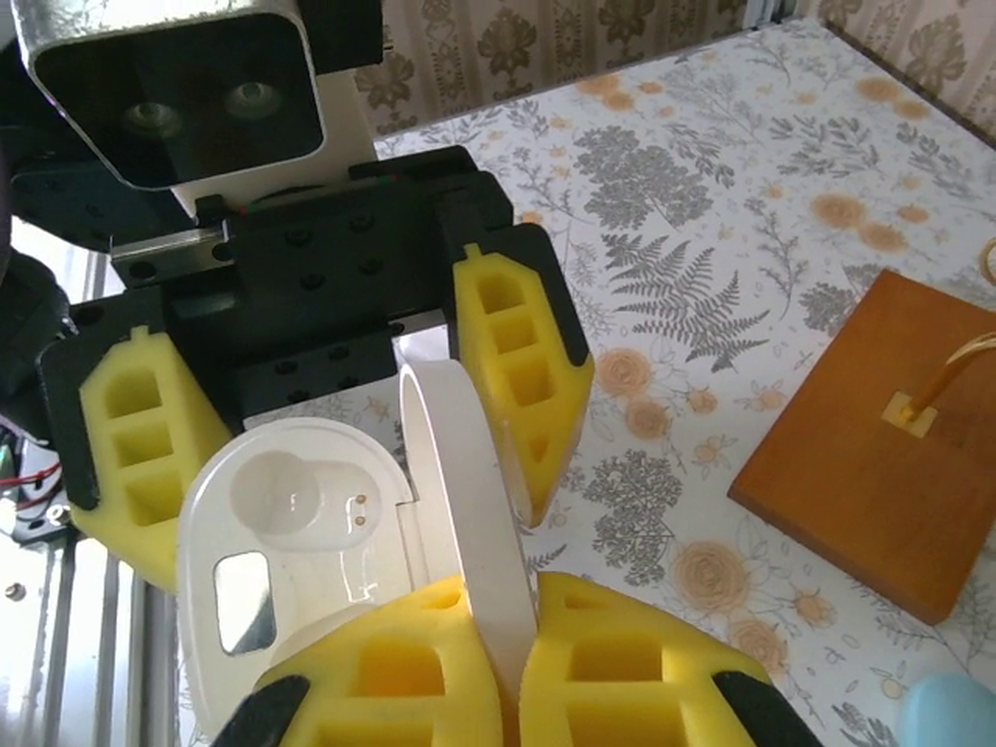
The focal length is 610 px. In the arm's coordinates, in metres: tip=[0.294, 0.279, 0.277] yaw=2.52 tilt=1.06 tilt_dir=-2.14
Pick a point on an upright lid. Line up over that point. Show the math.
Upright lid: at (459, 498)
Going straight down, the gripper lands at: (510, 604)
Error right in the image ≈ -0.004 m
Error up in the image ≈ 0.006 m
Image right, in the arm's axes = (cos(yaw), sin(yaw)) = (cos(2.52), sin(2.52)) = (-0.813, 0.582)
Image up, in the arm's axes = (-sin(yaw), cos(yaw)) = (-0.582, -0.813)
Move = error right × image right + error up × image up = -0.004 × (-0.813, 0.582) + 0.006 × (-0.582, -0.813) = (0.000, -0.007) m
New position = tip + move = (0.294, 0.279) + (0.000, -0.007) = (0.294, 0.272) m
Length of the move = √(0.000² + (-0.007)²) = 0.007 m
Lined up to begin with (within 0.02 m)? 0.007 < 0.02, so yes
